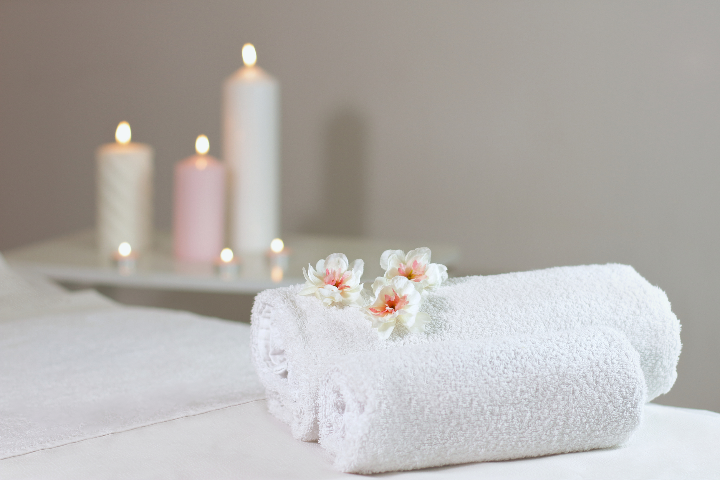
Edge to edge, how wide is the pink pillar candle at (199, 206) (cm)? Approximately 6.3cm.
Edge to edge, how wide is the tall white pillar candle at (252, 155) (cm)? Approximately 6.9cm.
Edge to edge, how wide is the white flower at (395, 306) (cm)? Approximately 5.4cm.
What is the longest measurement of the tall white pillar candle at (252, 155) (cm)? Approximately 27.1cm.
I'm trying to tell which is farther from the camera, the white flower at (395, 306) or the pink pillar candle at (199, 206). The pink pillar candle, by depth.
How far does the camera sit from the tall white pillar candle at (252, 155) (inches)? The depth is 55.8in.
